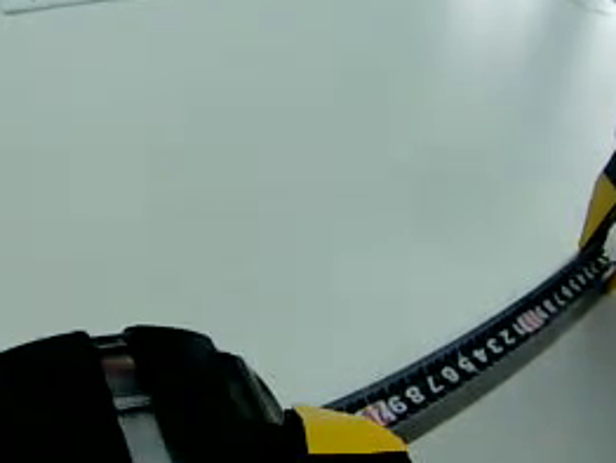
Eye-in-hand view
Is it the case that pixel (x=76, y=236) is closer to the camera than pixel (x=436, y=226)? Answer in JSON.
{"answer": true}
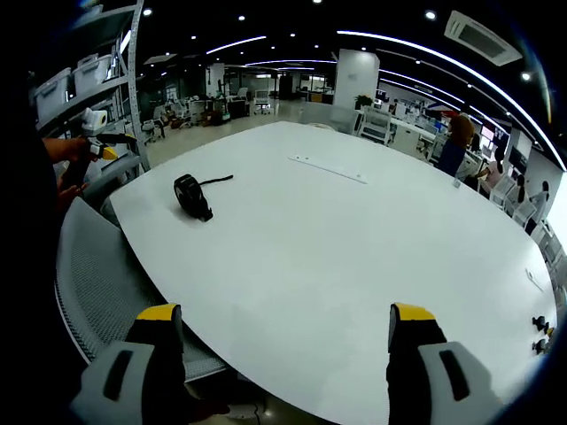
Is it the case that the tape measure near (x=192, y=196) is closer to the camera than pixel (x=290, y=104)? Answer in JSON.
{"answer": true}
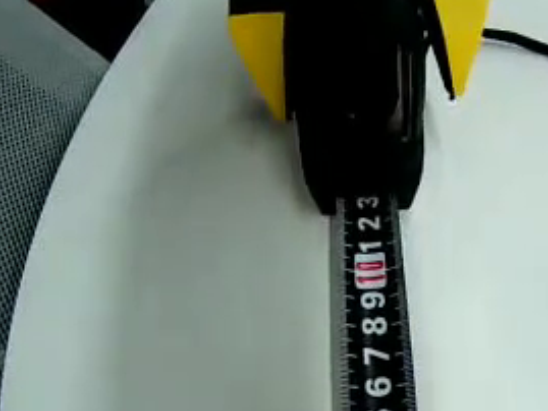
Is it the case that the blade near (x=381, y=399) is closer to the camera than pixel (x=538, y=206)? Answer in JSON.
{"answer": true}
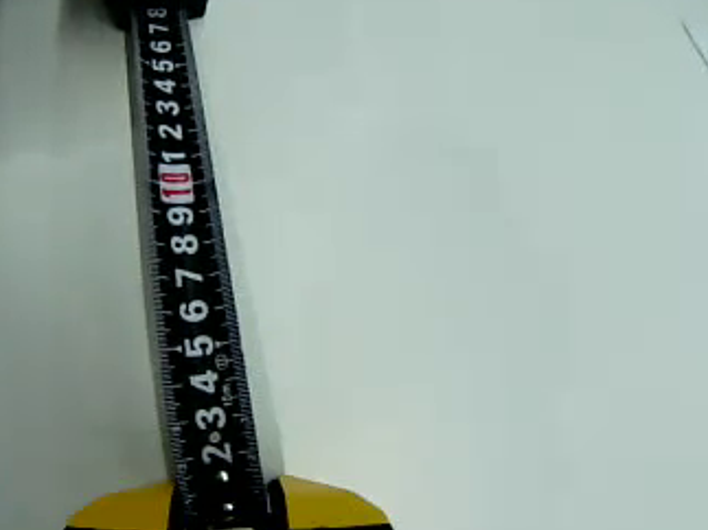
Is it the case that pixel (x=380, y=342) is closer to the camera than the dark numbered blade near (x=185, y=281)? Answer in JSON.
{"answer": false}
